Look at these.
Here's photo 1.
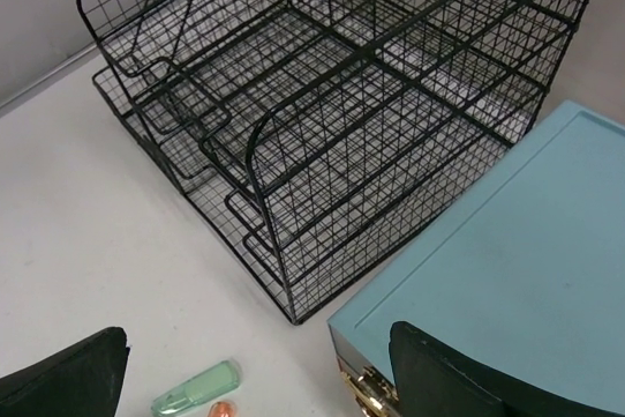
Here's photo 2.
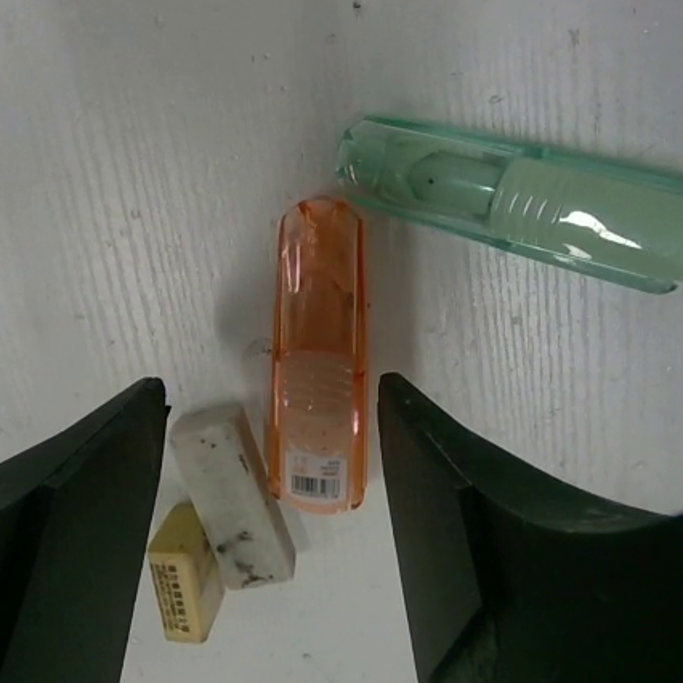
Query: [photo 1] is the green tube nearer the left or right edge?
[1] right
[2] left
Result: 2
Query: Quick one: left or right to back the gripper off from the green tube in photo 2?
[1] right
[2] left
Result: 2
